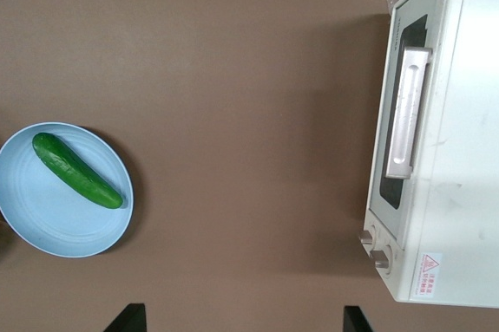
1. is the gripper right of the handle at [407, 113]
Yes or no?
no
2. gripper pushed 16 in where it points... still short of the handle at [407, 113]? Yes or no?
no
